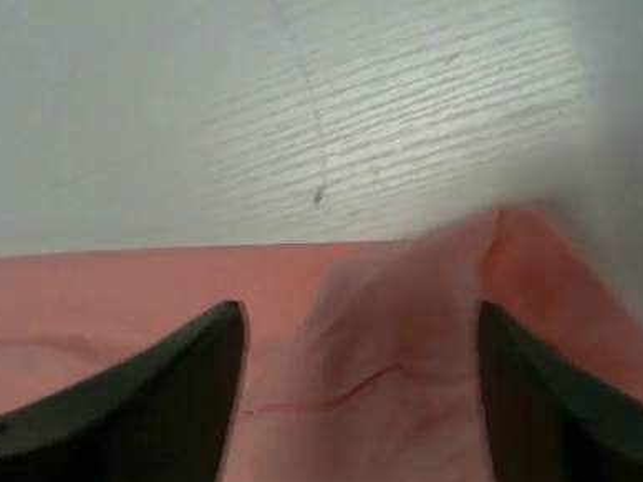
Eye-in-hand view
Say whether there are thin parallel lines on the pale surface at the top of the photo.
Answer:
Yes, the pale surface has thin parallel lines on it.
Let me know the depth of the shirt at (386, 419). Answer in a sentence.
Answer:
It's 23.4 centimetres away.
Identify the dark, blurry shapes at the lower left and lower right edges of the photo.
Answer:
They are the fingers of the gripper.
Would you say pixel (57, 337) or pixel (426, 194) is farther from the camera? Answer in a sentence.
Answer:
I think pixel (57, 337).
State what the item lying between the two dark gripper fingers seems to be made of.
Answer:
It seems to be made of soft fabric.
